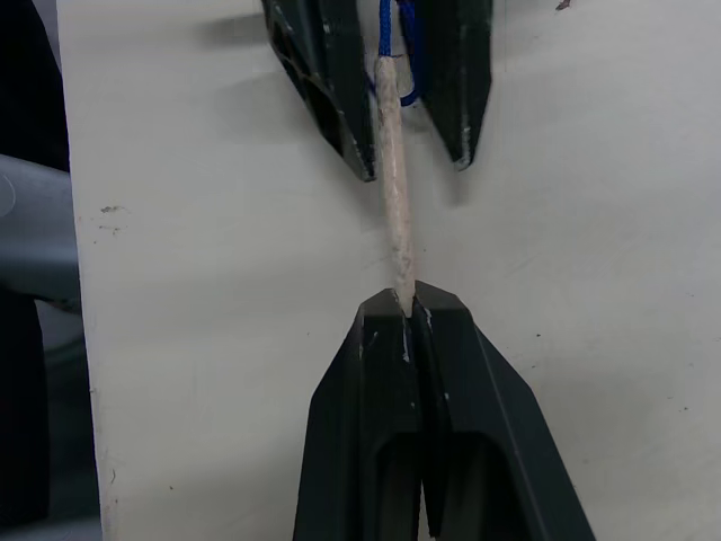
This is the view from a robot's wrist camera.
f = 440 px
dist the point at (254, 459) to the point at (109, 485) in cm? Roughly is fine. 3 cm.
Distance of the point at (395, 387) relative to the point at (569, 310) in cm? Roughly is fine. 6 cm.
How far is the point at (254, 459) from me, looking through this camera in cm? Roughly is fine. 9 cm.
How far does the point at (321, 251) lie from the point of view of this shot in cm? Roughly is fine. 11 cm.
